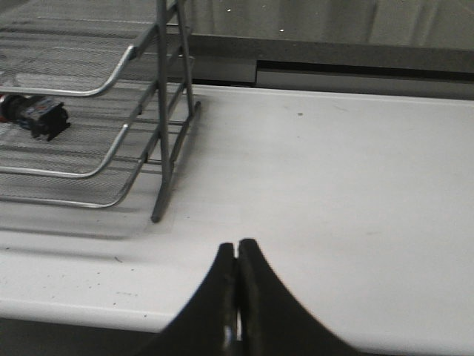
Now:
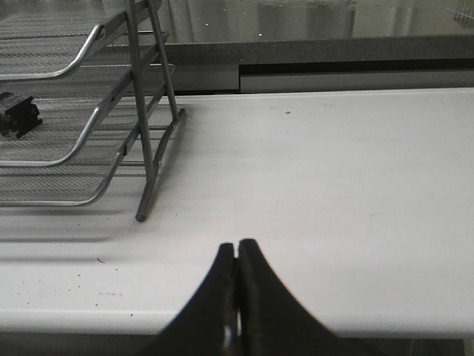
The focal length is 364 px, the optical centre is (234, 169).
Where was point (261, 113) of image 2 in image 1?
[274, 113]
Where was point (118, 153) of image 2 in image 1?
[140, 160]
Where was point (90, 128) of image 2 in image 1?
[117, 145]
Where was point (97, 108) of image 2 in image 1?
[125, 125]
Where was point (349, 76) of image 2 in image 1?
[366, 80]
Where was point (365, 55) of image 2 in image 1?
[383, 61]
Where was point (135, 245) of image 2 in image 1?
[150, 246]
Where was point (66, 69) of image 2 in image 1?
[99, 89]
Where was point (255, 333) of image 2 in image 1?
on the gripper
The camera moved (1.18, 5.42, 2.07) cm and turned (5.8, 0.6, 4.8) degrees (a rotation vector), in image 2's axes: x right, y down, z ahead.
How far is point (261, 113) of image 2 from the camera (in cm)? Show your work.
In image 1: (274, 113)
Lens distortion: small
Without the rotation = (274, 113) rotated by (-5.8, -0.6, -4.8) degrees = (267, 147)
Disparity in y = 147 − 113 = 34 px
Pixels from centre = 147 − 169 = -22 px
Depth = (focal length × move down − pixels from centre × move ahead) / disparity = (364 × 5.42 − (-22) × 2.07) / 34 = (1972.88 − (-45.54)) / 34 = 2018.42 / 34 = 59.4 cm
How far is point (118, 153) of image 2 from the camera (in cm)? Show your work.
In image 1: (140, 160)
Lens distortion: small
Without the rotation = (140, 160) rotated by (-5.8, -0.6, -4.8) degrees = (137, 205)
Disparity in y = 205 − 153 = 52 px
Pixels from centre = 205 − 169 = 36 px
Depth = (focal length × move down − pixels from centre × move ahead) / disparity = (364 × 5.42 − 36 × 2.07) / 52 = (1972.88 − 74.52) / 52 = 1898.36 / 52 = 36.5 cm
